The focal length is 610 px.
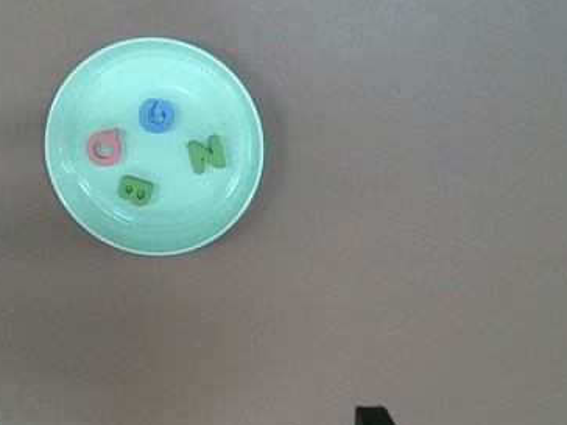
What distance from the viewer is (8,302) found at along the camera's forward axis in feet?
1.935

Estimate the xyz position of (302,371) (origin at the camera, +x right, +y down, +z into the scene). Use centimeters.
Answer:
(1.8, 16.1, 62.2)

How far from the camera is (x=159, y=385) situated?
619 millimetres

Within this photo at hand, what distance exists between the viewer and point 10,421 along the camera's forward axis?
0.624 m

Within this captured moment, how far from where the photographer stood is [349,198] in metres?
0.578

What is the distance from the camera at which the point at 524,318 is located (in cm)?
61.6

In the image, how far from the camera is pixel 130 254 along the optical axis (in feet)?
1.909

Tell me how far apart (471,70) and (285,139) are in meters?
0.175

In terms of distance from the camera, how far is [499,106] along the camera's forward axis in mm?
562

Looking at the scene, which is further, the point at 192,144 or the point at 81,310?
the point at 81,310

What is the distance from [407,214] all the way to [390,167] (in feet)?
0.159

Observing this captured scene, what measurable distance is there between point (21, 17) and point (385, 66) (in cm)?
33.3

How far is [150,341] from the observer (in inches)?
23.88

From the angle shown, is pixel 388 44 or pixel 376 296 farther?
pixel 376 296

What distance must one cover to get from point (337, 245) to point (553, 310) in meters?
0.221

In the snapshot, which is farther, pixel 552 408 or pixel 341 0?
pixel 552 408

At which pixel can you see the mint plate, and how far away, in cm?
(89, 98), 53.2 cm

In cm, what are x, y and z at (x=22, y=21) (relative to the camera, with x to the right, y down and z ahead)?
(-23.7, -17.5, 52.2)
